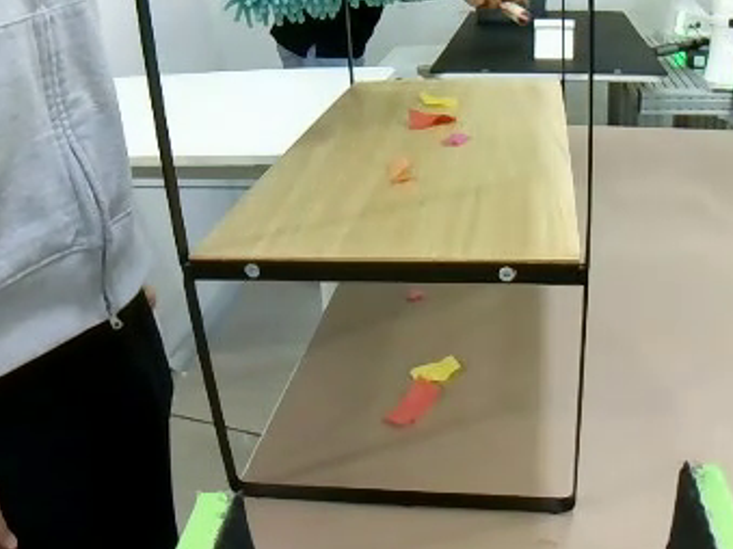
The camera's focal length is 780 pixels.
Operator: Please estimate how far pixel (212, 262) lies from pixel (314, 349). (Unit: centimetres) Round it.
Robot: 24 centimetres.
Operator: Who is nearer to the camera, pixel (217, 547) or pixel (1, 100)?
Robot: Pixel (217, 547).
Operator: checking depth order, pixel (314, 349) or pixel (344, 202) nearer the camera?
Robot: Pixel (344, 202).
Operator: What's the as-the-crow-flies distance from pixel (474, 381) to pixel (636, 534) (centimetres)? Round it.
Robot: 18 centimetres.
Operator: How far is pixel (212, 262) from where the picture was taken (centimetres)? Round it.
Robot: 39 centimetres.
Operator: What's the depth to pixel (474, 381) (centimetres)? Round it.
Robot: 55 centimetres.
Operator: Where along the depth axis is pixel (636, 534), counting from the camera (centimetres)? Round it.
Robot: 40 centimetres.
